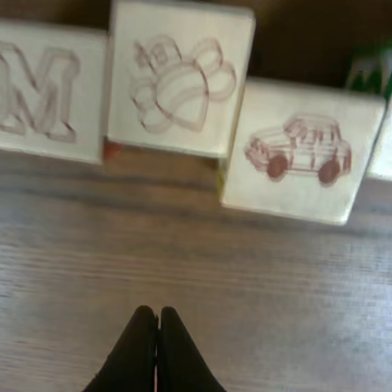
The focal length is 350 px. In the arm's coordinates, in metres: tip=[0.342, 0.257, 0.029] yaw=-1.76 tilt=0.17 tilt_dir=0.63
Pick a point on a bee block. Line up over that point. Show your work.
Bee block: at (181, 74)
Spot straight below the gripper: (166, 261)
Offset right in the image: about 0.005 m
Offset up in the image: about 0.063 m
Image right, in the arm's axes = (cos(yaw), sin(yaw)) = (cos(-1.76), sin(-1.76)) = (-0.188, -0.982)
Image up, in the arm's axes = (-sin(yaw), cos(yaw)) = (0.982, -0.188)
Move = offset right * image right + offset up * image up = 0.005 * (-0.188, -0.982) + 0.063 * (0.982, -0.188) = (0.061, -0.017) m
Target = tip + move = (0.342, 0.257) + (0.061, -0.017) = (0.403, 0.240) m
Distance to move = sqrt(0.061^2 + (-0.017)^2) = 0.063 m
Lined up before the move (within 0.02 m)? 0.063 >= 0.02, so no
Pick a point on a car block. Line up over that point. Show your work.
Car block: at (302, 152)
Spot straight below the gripper: (166, 261)
Offset right in the image: about 0.033 m
Offset up in the image: about 0.046 m
Image right, in the arm's axes = (cos(yaw), sin(yaw)) = (cos(-1.76), sin(-1.76)) = (-0.188, -0.982)
Image up, in the arm's axes = (-sin(yaw), cos(yaw)) = (0.982, -0.188)
Move = offset right * image right + offset up * image up = 0.033 * (-0.188, -0.982) + 0.046 * (0.982, -0.188) = (0.039, -0.041) m
Target = tip + move = (0.342, 0.257) + (0.039, -0.041) = (0.381, 0.216) m
Distance to move = sqrt(0.039^2 + (-0.041)^2) = 0.057 m
Lined up before the move (within 0.02 m)? 0.057 >= 0.02, so no
